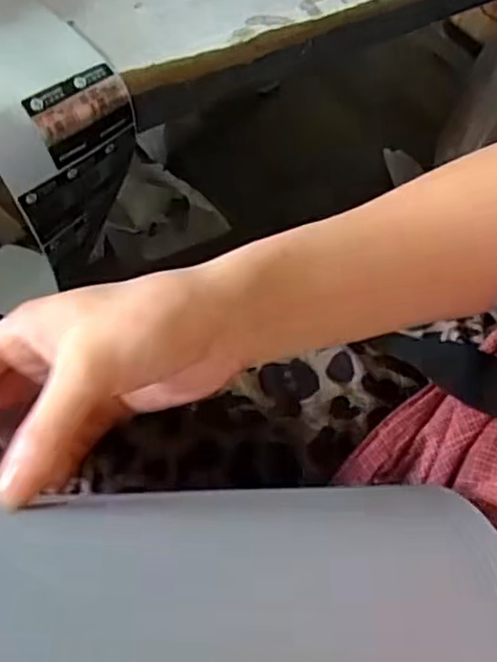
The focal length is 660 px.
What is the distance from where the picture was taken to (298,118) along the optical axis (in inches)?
43.69

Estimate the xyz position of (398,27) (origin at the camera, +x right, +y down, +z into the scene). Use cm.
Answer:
(12.4, -25.1, 52.3)

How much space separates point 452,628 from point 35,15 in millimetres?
436

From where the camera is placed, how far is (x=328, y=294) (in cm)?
31.1

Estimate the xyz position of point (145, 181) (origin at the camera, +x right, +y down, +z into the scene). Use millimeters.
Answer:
(-171, -249, 1077)

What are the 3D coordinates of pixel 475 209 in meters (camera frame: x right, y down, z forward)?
(0.113, -0.061, 0.327)

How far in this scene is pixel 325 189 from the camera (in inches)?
49.14

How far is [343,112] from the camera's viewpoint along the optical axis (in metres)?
1.141

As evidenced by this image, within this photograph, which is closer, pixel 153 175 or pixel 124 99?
pixel 124 99

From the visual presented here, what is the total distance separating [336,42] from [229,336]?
318 millimetres

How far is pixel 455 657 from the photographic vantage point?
10.78 inches

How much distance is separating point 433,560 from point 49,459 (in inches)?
6.50

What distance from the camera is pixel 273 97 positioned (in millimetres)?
1054

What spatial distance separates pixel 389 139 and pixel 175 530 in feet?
3.604

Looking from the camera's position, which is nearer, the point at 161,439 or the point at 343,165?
the point at 161,439

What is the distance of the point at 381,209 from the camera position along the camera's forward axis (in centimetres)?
33.6

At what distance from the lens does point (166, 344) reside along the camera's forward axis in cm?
28.3

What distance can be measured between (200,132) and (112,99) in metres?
0.665

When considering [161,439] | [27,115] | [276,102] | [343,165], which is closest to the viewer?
[161,439]

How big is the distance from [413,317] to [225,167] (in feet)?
2.836

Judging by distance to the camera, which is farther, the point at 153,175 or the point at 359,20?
the point at 153,175

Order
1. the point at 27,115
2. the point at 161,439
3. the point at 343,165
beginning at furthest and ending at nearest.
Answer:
the point at 343,165 > the point at 27,115 > the point at 161,439

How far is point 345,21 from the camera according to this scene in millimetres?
486
